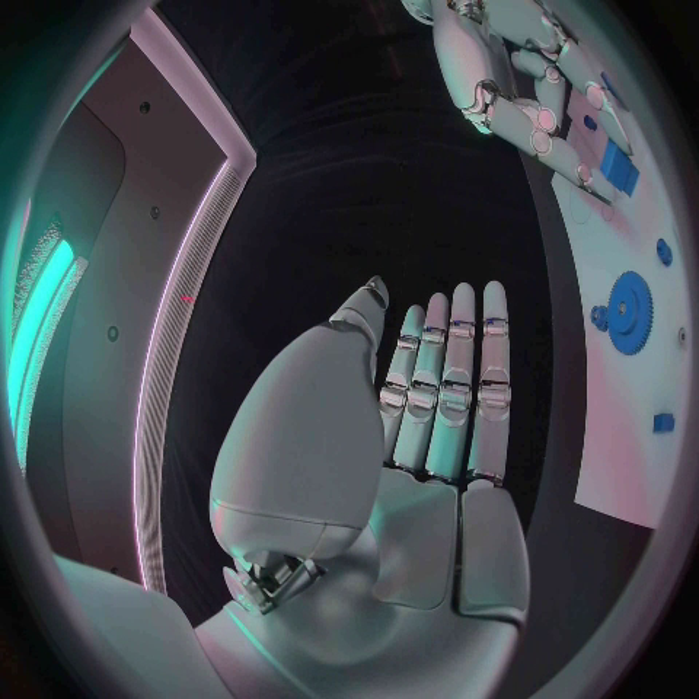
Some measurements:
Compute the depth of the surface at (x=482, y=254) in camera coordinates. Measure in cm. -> roughly 58.7cm
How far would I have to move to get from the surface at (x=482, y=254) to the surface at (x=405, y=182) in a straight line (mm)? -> roughly 431mm
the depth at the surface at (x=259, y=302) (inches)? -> roughly 34.6in
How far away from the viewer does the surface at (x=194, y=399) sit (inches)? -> roughly 36.6in
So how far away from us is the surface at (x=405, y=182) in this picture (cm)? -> roughly 75.6cm
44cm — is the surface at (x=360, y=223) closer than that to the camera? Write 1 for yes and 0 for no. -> 0
